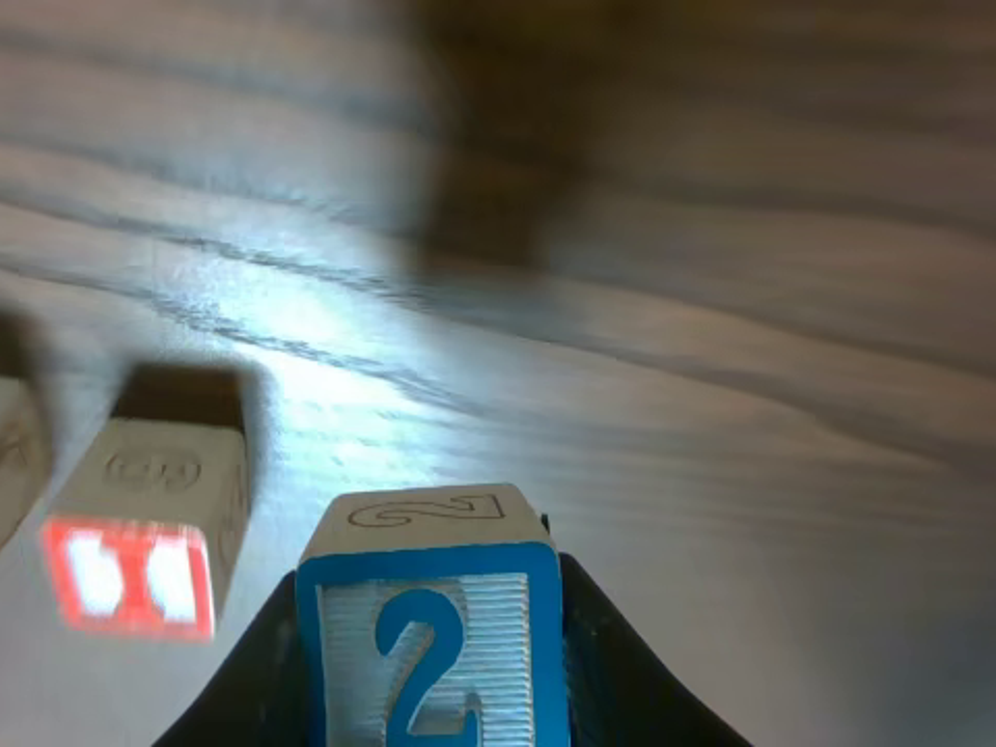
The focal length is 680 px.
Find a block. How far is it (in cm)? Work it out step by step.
Location: (428, 571)
Endpoints: (300, 626), (561, 613)
Apparent size = √((561 - 300)² + (626 - 613)²) = 261 px
Actual size ≈ 2.9 cm
Distance from the camera = focal length × actual size / apparent size = 680 × 2.9 / 261 = 7.6 cm
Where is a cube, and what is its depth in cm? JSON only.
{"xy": [148, 515], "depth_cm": 12.2}
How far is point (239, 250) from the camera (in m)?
0.122
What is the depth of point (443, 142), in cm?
11.0
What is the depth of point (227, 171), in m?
0.114
